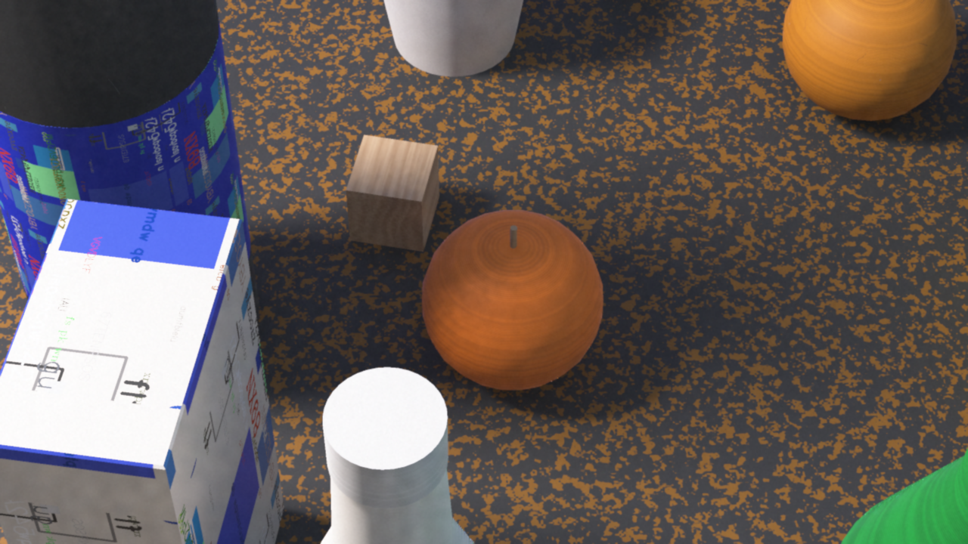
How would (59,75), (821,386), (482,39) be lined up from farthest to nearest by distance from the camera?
(482,39)
(821,386)
(59,75)

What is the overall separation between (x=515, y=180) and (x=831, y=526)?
20.6 centimetres

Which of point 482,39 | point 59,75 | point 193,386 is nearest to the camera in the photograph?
point 193,386

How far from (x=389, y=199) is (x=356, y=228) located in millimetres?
25

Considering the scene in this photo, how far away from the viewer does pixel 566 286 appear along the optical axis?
725mm

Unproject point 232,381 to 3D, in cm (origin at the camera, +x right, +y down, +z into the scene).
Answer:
(-7.9, 3.4, 61.7)

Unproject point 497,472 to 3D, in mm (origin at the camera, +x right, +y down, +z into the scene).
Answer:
(5, 75, 740)

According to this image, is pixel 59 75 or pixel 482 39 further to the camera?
pixel 482 39

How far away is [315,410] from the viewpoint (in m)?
0.758

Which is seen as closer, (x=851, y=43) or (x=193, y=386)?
(x=193, y=386)

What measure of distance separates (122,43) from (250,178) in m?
0.220

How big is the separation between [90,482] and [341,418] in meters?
0.115

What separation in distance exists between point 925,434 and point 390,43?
0.300 metres

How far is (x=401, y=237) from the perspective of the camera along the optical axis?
805 millimetres

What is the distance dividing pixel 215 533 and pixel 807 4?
35.7 cm

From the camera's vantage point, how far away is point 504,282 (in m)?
0.720

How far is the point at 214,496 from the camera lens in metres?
0.610

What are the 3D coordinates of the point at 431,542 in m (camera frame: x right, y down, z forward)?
(-0.013, 0.069, 0.498)

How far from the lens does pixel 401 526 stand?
0.486 metres

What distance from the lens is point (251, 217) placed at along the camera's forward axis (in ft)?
2.694

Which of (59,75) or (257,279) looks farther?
(257,279)

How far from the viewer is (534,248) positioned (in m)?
0.727

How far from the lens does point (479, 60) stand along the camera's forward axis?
0.868 metres
